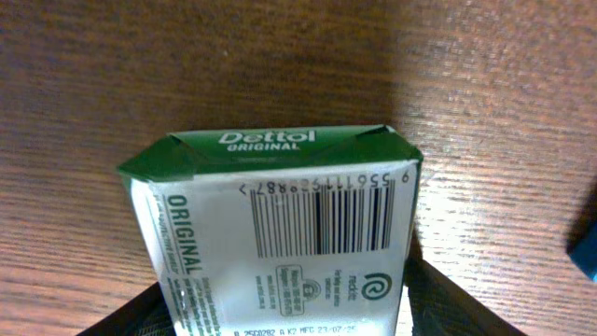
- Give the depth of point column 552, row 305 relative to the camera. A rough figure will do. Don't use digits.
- one hundred three millimetres
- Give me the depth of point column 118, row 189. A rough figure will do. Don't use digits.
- eighty-four millimetres
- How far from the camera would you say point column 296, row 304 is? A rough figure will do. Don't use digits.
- seventy millimetres
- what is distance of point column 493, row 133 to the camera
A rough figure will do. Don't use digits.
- seventy-six millimetres
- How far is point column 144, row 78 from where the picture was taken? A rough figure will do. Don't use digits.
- seventy-one millimetres
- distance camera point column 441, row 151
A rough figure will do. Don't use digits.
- seventy-eight millimetres
